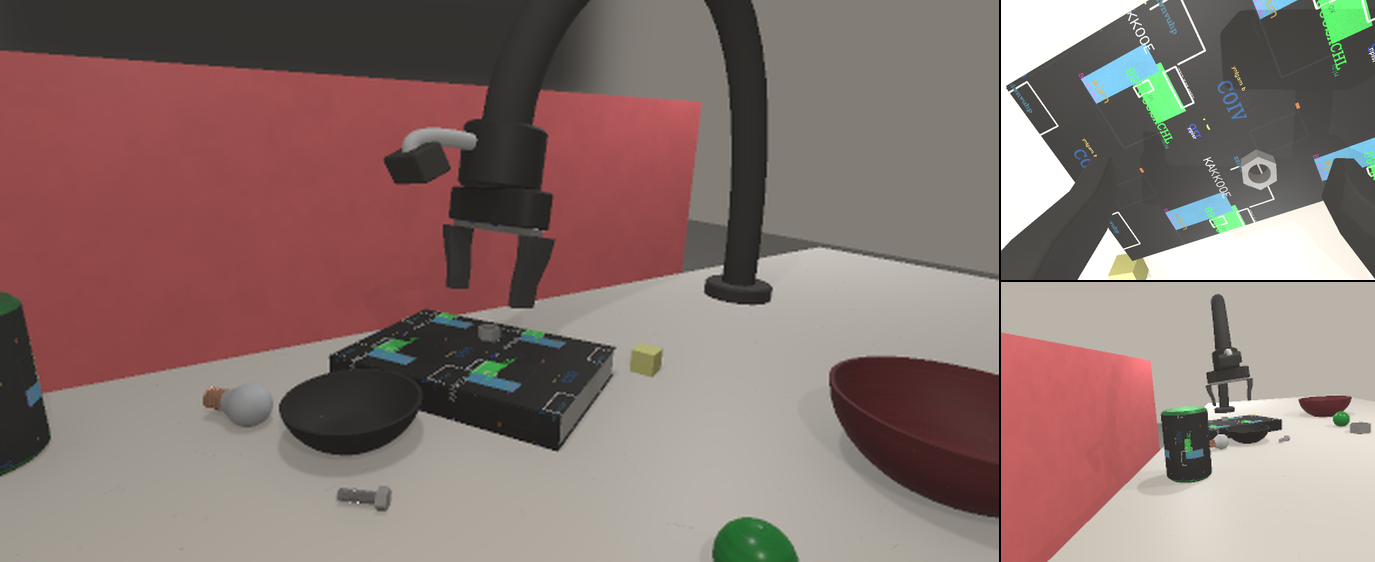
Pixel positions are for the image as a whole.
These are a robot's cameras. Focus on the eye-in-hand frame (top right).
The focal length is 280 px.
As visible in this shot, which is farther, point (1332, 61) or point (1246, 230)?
point (1246, 230)

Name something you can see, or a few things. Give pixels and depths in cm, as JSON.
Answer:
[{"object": "cube", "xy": [1128, 269], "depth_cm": 23.5}, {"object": "nut", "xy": [1261, 178], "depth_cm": 17.1}, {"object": "book", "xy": [1210, 109], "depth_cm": 16.2}]

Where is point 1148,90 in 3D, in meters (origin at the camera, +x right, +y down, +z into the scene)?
(-0.022, -0.028, 0.162)

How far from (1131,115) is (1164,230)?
0.087 metres

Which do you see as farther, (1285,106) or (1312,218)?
(1312,218)

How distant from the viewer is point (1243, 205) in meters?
0.186

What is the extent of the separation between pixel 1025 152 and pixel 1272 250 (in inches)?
8.39

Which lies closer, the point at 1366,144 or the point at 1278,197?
the point at 1366,144

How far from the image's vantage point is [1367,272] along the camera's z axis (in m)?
0.233

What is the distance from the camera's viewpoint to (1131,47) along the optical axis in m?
0.153

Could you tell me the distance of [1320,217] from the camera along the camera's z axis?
21.7 centimetres

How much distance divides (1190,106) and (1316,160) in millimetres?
81

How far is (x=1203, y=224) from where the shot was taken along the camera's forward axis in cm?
19.6

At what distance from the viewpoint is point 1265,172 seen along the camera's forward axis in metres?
0.174

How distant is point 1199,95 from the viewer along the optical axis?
0.160 metres

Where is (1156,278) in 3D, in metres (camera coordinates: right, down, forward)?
(-0.029, 0.128, 0.262)

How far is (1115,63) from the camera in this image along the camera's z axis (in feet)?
0.517

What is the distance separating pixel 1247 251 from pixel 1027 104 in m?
0.198
